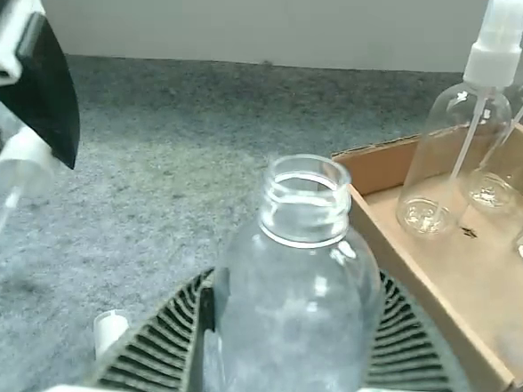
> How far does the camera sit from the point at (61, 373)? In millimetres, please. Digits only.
198
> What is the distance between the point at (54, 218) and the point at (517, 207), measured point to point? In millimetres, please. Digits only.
321
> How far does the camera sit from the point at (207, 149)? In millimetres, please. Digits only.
329
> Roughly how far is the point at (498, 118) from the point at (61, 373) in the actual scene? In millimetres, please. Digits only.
253
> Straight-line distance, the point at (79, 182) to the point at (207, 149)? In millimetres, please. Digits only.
98
